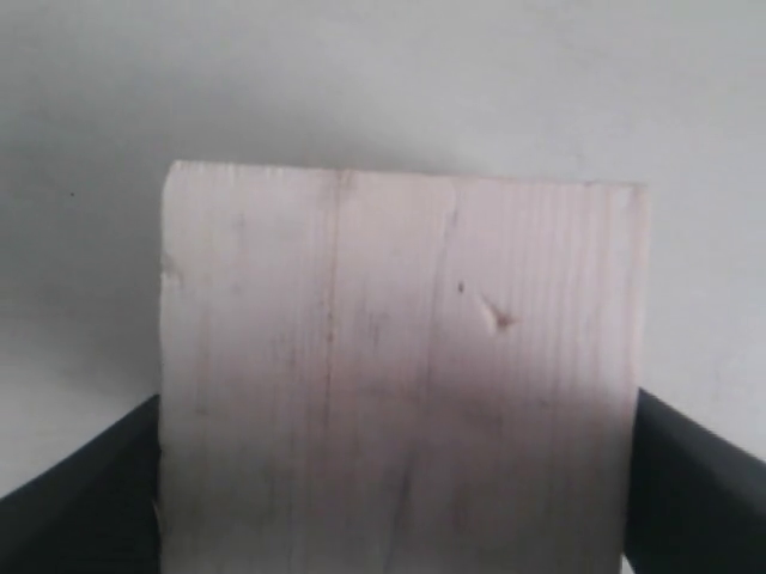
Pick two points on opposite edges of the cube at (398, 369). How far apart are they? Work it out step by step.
Real size ≈ 7.6 cm
Edge pixels: (163, 367), (636, 373)
Apparent size = sqrt((636 - 163)^2 + (373 - 367)^2) = 473 px
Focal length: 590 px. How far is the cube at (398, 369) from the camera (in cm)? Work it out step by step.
Depth = focal length * real size / apparent size = 590 * 7.6 / 473 = 9.5 cm
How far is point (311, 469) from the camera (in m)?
0.096
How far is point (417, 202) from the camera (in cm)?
9.2
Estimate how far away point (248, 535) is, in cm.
9.7
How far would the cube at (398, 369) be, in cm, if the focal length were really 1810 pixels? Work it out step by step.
Depth = focal length * real size / apparent size = 1810 * 7.6 / 473 = 29.1 cm
